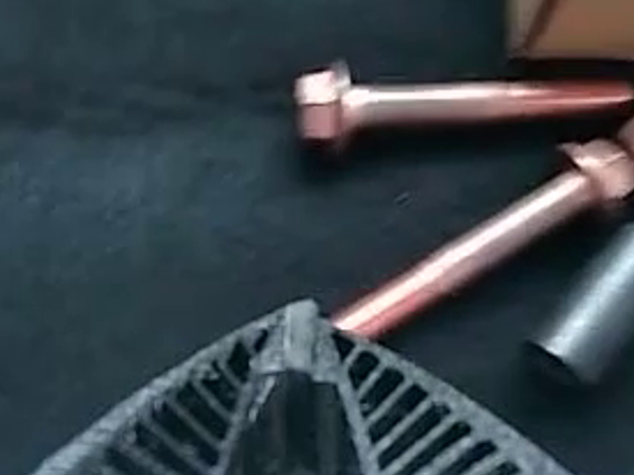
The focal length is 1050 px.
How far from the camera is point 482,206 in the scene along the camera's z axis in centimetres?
21.6

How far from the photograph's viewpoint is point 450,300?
211 millimetres

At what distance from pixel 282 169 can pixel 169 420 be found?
0.367ft

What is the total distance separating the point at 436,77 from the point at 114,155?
2.73 inches

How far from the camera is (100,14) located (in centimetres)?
22.3

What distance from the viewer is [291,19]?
0.22m

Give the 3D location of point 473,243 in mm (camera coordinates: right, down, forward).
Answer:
(31, 1, 205)

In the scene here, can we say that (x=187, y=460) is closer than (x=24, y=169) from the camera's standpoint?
Yes

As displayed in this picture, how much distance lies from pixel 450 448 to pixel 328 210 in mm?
117

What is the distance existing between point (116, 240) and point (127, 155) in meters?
0.02

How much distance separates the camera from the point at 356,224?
0.702ft

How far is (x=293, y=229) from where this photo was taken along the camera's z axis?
0.21 metres

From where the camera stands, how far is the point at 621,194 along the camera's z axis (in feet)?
0.67

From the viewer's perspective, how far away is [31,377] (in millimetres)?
204

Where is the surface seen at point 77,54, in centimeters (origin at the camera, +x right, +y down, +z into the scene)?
(-5.0, -3.8, 22.0)

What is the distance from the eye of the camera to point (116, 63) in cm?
22.0

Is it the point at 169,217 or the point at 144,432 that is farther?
the point at 169,217

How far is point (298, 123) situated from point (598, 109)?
0.06 meters

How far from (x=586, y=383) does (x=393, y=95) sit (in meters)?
0.07

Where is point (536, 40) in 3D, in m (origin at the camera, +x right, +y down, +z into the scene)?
(0.046, -0.041, 0.214)
